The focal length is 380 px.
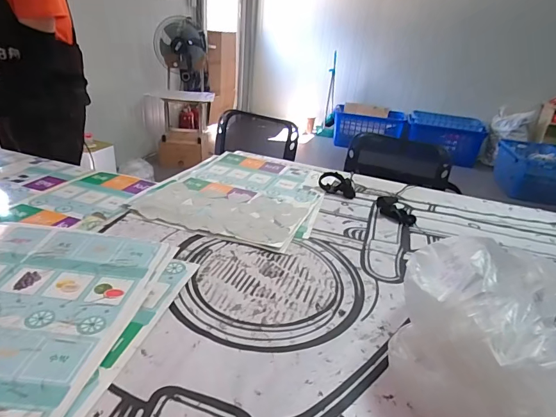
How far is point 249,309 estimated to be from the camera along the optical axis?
2.074 feet

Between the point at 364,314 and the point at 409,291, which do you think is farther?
the point at 364,314

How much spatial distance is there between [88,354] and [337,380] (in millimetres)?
343

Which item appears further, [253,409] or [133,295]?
[133,295]

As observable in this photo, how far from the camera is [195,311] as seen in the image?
24.42 inches

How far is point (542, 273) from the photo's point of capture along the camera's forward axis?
2.103 feet

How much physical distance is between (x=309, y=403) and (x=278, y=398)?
0.131ft

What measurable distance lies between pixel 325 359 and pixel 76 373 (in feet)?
1.099

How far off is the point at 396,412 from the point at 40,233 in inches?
28.22

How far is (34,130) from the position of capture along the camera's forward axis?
4.355 feet

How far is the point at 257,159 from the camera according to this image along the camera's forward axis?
125.7cm

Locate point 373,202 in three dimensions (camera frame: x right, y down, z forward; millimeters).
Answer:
(262, -17, 1044)

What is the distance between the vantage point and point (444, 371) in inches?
18.48

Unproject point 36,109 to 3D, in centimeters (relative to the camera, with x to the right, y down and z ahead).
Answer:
(-82.2, -34.0, 130.3)

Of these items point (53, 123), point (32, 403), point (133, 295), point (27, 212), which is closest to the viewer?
point (32, 403)

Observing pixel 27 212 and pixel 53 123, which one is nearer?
pixel 27 212

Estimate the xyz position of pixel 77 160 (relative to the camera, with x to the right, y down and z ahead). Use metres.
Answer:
(-0.747, -0.178, 1.426)

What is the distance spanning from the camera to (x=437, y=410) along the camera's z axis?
1.543 feet

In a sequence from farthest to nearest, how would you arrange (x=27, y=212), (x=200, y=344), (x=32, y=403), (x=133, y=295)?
1. (x=27, y=212)
2. (x=133, y=295)
3. (x=200, y=344)
4. (x=32, y=403)

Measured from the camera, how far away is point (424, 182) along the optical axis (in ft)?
5.362

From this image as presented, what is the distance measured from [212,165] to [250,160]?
121mm

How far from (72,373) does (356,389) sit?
372 mm

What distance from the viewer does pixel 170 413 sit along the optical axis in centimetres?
46.0
